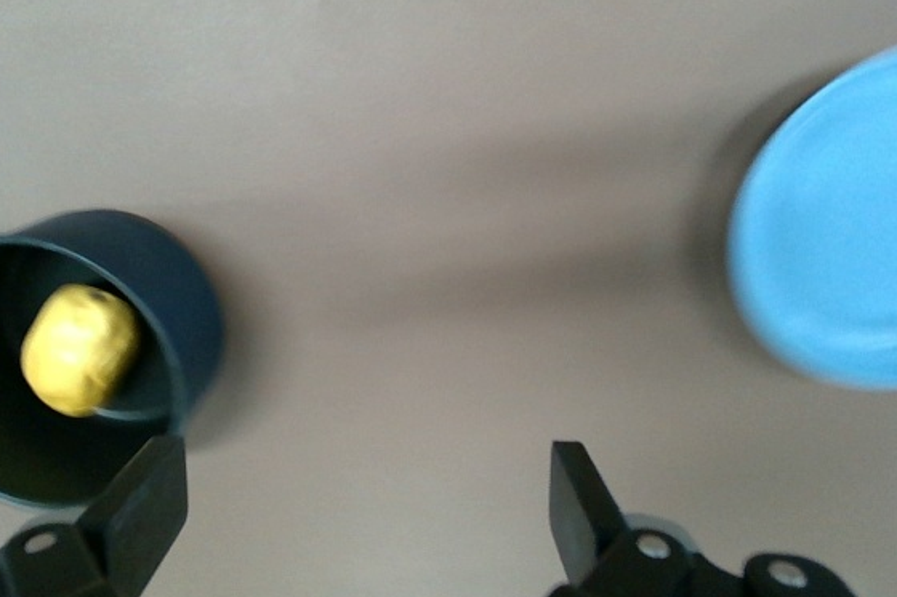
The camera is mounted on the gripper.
Would lining up on the blue plate @ (824, 239) mean heading right? Answer yes or no.

yes

By how much should the gripper move forward to bring its tips level with the blue plate @ (824, 239) (meters)? A rough figure will do. Digits only.

0.20

wrist cam says up or down from the gripper axis for the blue plate @ (824, 239)?

up

